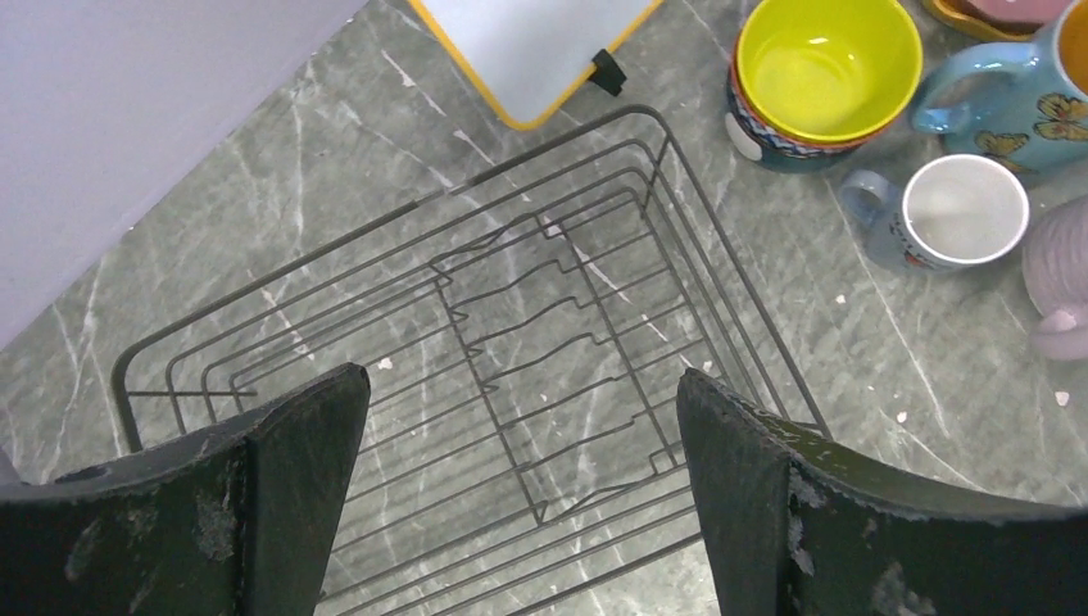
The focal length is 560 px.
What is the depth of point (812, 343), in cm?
41.7
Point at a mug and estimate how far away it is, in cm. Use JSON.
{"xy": [1018, 122], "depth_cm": 34.6}
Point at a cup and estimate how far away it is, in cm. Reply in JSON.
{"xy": [946, 223], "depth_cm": 38.4}
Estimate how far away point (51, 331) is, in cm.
51.4
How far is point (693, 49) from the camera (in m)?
0.463
